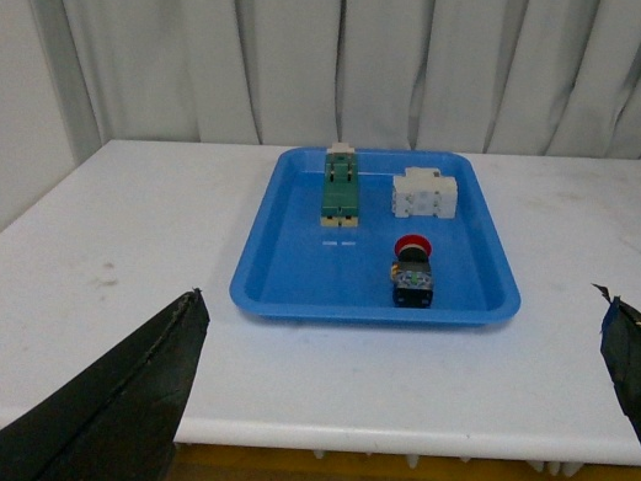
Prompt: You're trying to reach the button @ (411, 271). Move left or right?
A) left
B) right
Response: B)

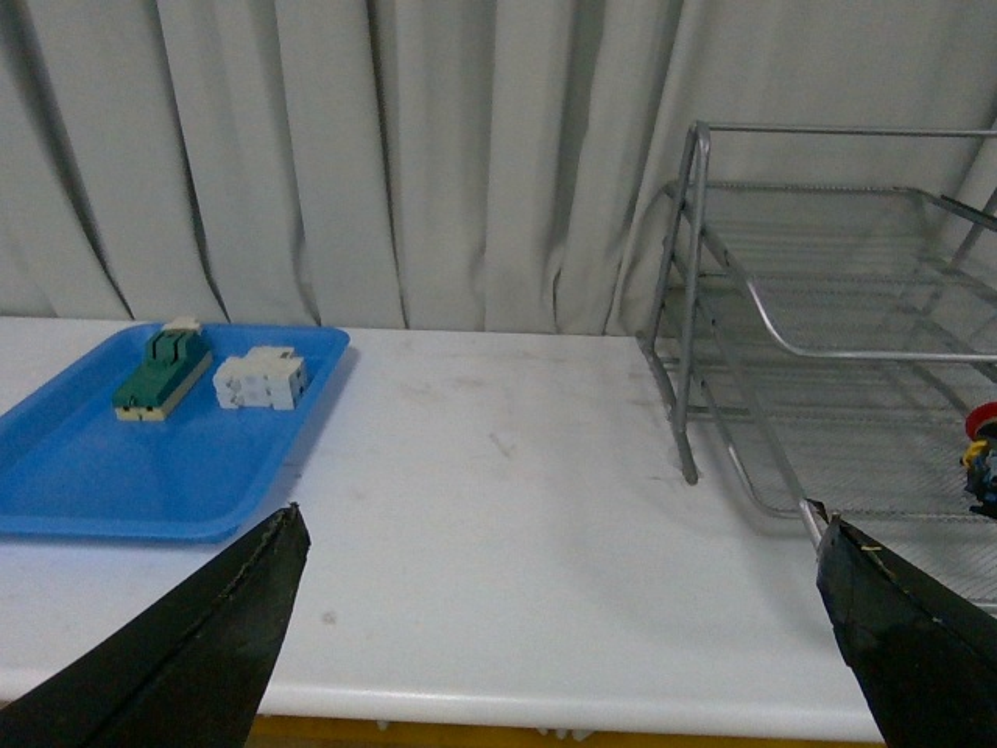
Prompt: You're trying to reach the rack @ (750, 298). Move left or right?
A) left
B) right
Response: B)

